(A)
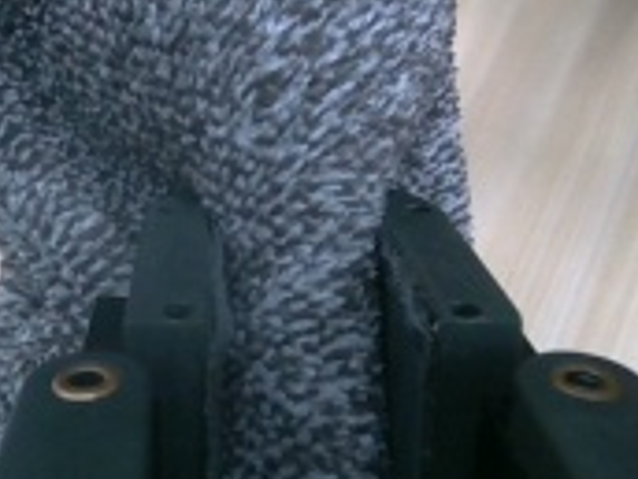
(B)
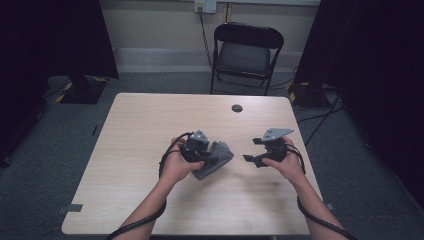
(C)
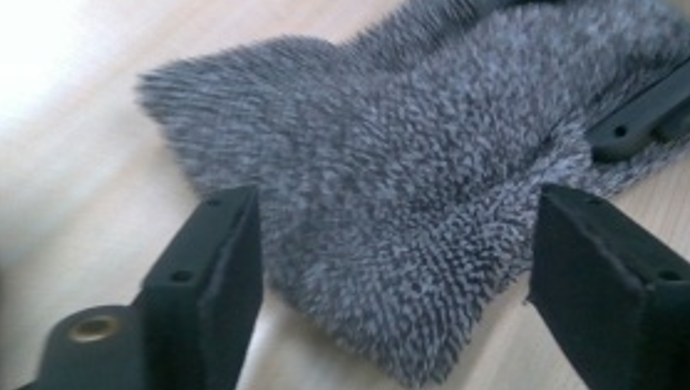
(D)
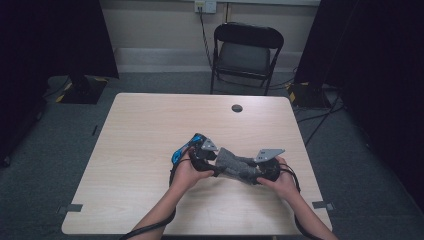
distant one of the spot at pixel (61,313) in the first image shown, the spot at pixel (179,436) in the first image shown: the spot at pixel (61,313) in the first image shown
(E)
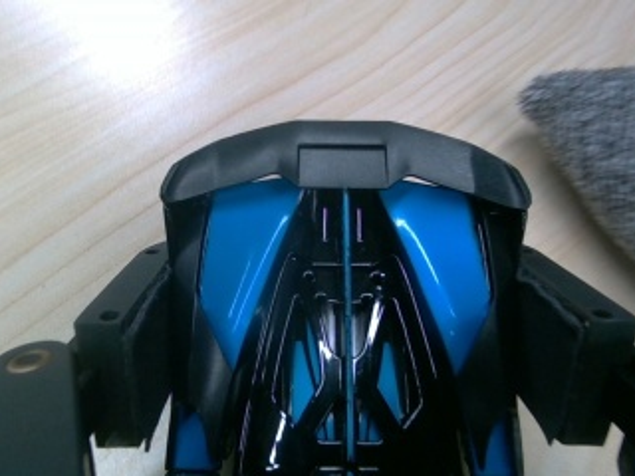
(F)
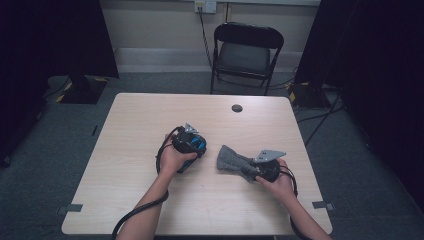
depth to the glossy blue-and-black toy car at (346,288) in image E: 7.5 cm
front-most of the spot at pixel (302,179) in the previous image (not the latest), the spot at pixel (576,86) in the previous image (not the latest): the spot at pixel (302,179) in the previous image (not the latest)
